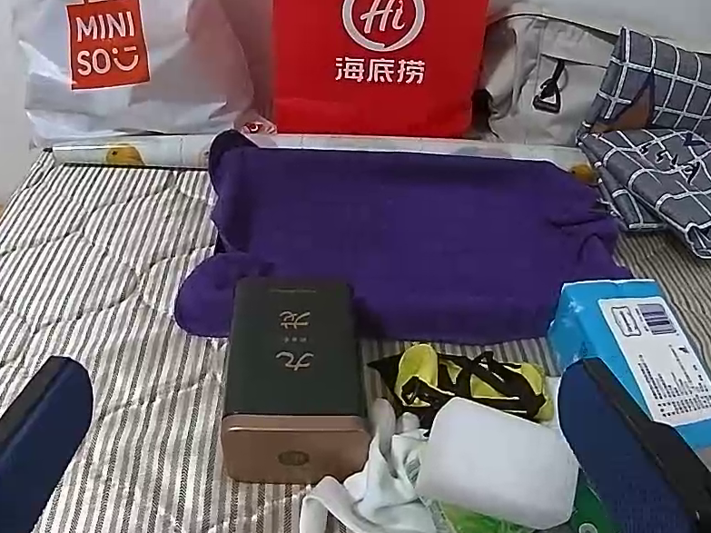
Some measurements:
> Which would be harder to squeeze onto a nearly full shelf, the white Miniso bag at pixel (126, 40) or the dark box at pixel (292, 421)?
the white Miniso bag
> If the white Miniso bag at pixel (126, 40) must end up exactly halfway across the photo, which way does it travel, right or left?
right
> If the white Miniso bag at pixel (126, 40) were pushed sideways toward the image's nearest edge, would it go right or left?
left
